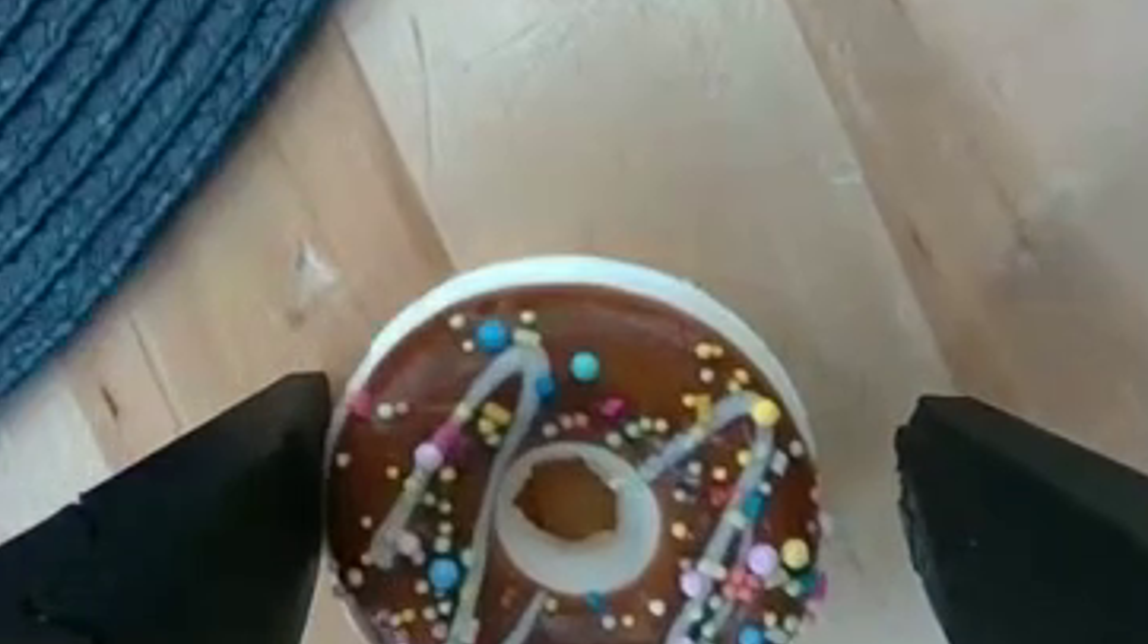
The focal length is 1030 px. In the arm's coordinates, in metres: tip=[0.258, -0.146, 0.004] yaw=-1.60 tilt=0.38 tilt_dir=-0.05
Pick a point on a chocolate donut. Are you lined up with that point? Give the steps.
Chocolate donut: at (578, 506)
Spot straight below the gripper: (626, 427)
Offset right in the image ≈ -0.005 m
Offset up in the image ≈ -0.007 m
Image right, in the arm's axes = (cos(yaw), sin(yaw)) = (cos(-1.60), sin(-1.60)) = (-0.029, -1.000)
Image up, in the arm's axes = (-sin(yaw), cos(yaw)) = (1.000, -0.029)
Move = offset right * image right + offset up * image up = -0.005 * (-0.029, -1.000) + (-0.007) * (1.000, -0.029) = (-0.007, 0.005) m
Target = tip + move = (0.258, -0.146) + (-0.007, 0.005) = (0.251, -0.141) m
Length of the move = sqrt((-0.007)^2 + 0.005^2) = 0.009 m
Lined up (within 0.02 m)? 0.009 < 0.02, so yes
